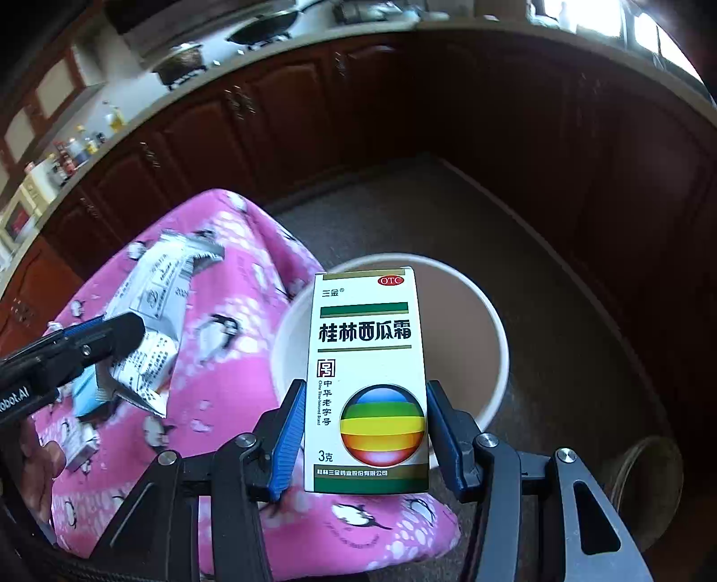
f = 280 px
<question>depth check: the spot at (x=332, y=201) beyond the white trash bucket near (x=484, y=322)? Answer yes or no.</question>
<answer>Yes.</answer>
<question>Could you estimate how far the spot at (x=287, y=463) is from the camera (cm)?</question>
<answer>8.0cm.</answer>
<question>Checking: how far is the white medicine box near (x=364, y=375) from my camera right now (cm)?</question>
<answer>11.0cm.</answer>
<question>For this image, is the camera closer to the spot at (x=532, y=341) or not, when compared with the spot at (x=290, y=334)? Answer yes or no.</question>
<answer>No.</answer>
<question>From where this photo was taken, how far away is the spot at (x=498, y=135) (cm)?</question>
<answer>74.4cm.</answer>
